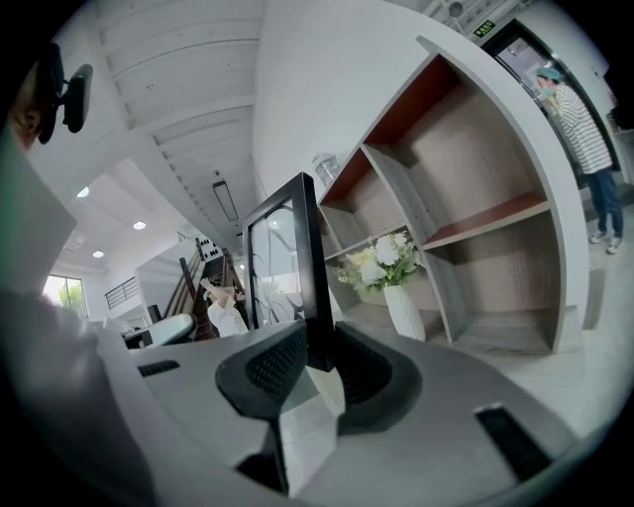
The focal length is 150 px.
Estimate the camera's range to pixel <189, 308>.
3065 millimeters
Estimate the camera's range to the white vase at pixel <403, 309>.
346 millimeters
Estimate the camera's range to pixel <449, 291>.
297 millimeters
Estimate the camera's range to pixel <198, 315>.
3053 millimeters
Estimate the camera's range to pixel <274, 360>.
73 millimeters
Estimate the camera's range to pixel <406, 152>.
324 millimeters
